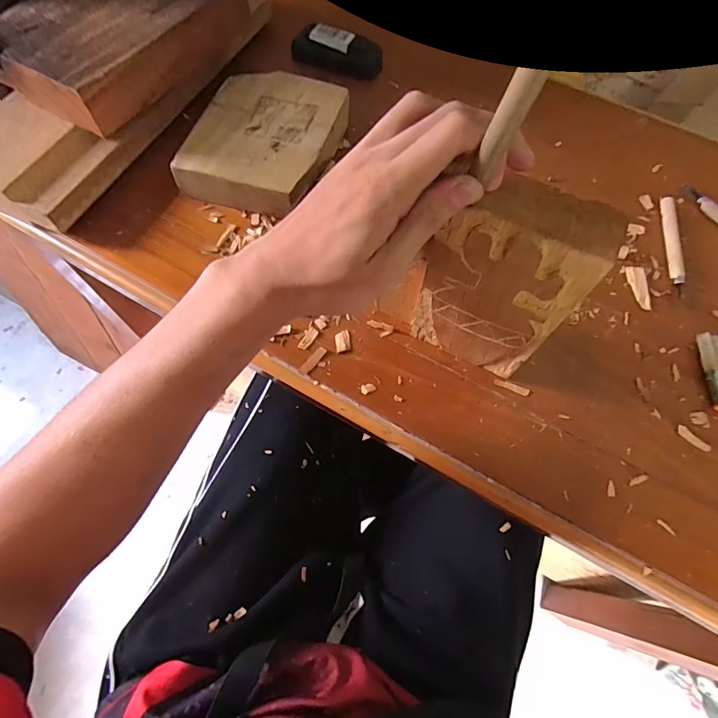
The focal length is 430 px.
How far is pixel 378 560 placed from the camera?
17.61 inches

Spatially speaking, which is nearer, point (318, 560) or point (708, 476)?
point (708, 476)

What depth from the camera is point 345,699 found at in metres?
0.362

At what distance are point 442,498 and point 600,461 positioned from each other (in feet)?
0.573

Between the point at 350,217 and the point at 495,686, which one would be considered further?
the point at 495,686

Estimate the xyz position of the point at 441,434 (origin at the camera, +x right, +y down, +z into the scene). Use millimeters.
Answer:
(67, 62, 352)

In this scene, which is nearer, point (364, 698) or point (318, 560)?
point (364, 698)

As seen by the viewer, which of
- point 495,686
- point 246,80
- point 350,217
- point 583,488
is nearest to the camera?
point 350,217

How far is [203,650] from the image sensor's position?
14.75 inches

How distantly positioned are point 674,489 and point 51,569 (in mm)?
426

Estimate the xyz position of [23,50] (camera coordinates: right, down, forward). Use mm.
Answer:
(-289, -266, 371)

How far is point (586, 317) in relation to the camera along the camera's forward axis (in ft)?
1.306

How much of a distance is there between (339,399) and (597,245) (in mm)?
220

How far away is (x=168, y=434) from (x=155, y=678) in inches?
9.75

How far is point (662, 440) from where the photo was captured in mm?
351

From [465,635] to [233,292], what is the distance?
1.247ft

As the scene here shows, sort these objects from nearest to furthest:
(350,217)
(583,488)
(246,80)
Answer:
(350,217)
(583,488)
(246,80)

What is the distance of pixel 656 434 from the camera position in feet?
1.158

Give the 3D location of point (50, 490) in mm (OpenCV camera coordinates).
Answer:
(-168, 72, 234)

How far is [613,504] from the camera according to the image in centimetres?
33.2

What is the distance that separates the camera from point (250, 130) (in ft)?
1.372

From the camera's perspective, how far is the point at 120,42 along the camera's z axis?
0.382m

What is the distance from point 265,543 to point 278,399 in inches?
5.73
